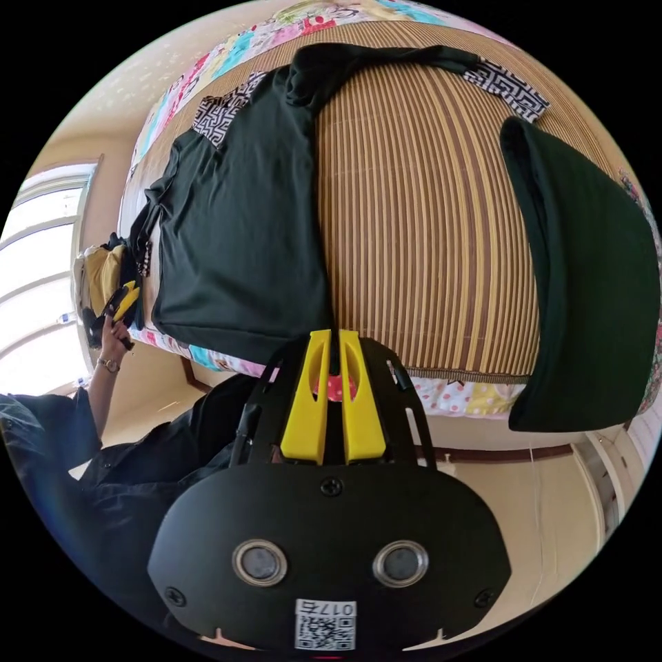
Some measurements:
Depth check: is the surface at (368, 202) in front of the surface at (238, 273) from the camera's point of view? True or false?
true
Based on this photo, what's the distance between the surface at (294, 205) and the surface at (201, 265)? Measure in mm.
201 mm
I'd like to know the distance between the surface at (238, 273) and the surface at (365, 228). Measure in mm.
185 mm
How far does the camera sit from the surface at (467, 337)? Measure in mm.
181 mm
Can you tell me whether the surface at (201, 265) or the surface at (365, 228) is closer to the camera?
the surface at (365, 228)
I'm trying to figure out if the surface at (294, 205) or the surface at (396, 210) is closer to the camera. Which?
the surface at (396, 210)
How far do you reckon the surface at (396, 210) is from the surface at (467, 337)? Measure in mm.
158 mm
